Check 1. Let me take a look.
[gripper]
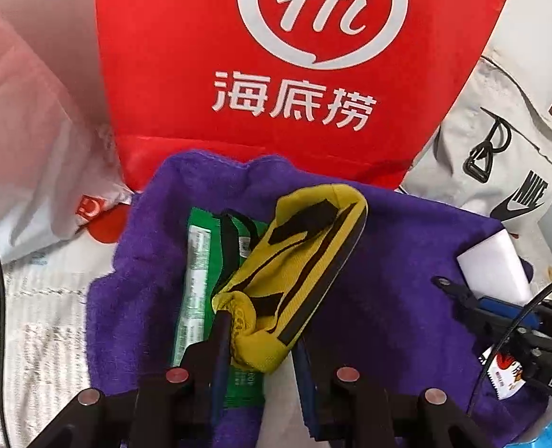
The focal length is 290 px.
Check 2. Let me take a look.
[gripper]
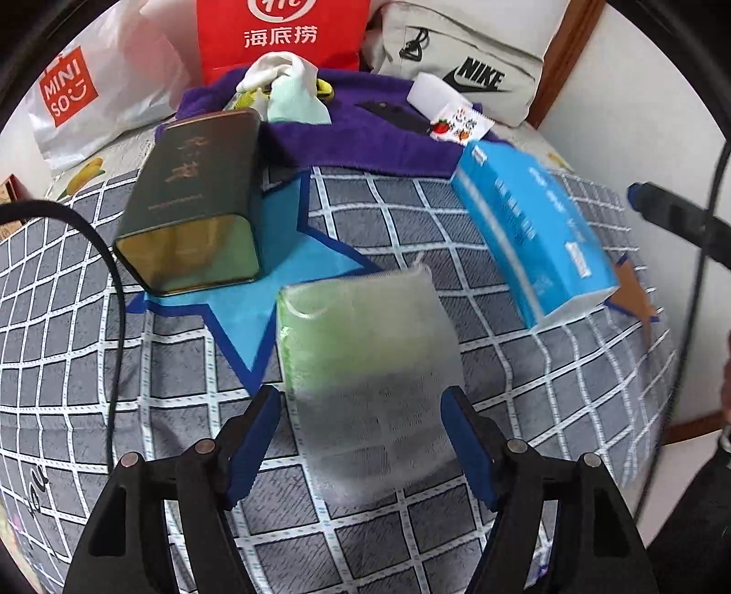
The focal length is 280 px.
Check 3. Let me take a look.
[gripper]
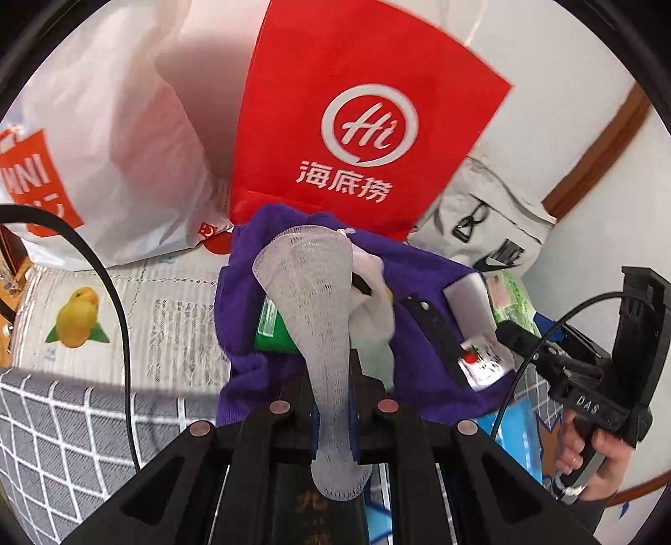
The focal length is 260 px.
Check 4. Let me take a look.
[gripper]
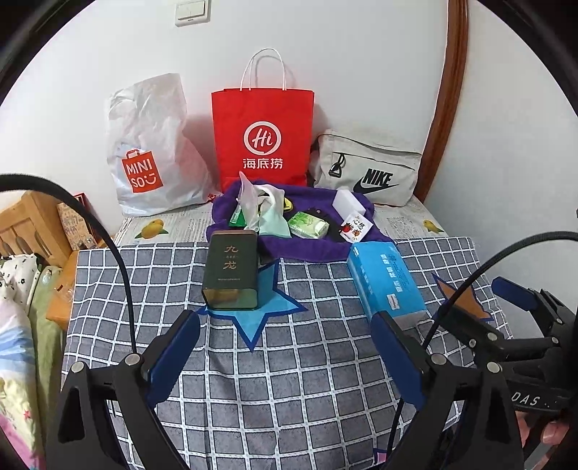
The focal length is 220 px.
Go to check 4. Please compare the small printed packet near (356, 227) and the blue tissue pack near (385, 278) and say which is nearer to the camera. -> the blue tissue pack
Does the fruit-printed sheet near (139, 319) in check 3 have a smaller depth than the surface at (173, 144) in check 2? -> no
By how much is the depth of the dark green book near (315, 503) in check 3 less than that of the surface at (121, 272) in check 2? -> 2.6 cm
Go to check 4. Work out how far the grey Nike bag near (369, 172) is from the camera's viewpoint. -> 52.7 cm
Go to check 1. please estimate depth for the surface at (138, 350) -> 11.1 cm
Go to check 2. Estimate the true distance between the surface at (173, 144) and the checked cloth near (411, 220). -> 18.1 cm
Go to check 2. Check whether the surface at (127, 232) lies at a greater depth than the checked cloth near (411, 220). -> no
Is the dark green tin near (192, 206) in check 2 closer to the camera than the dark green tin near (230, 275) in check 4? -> yes
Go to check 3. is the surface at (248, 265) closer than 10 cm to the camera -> no
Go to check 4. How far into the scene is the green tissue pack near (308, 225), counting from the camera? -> 44.9 cm
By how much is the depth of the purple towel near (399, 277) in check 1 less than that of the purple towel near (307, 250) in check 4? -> 18.8 cm
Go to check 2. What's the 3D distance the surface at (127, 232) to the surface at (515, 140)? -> 51.2 cm
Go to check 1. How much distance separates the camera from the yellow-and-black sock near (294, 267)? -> 12.0 cm
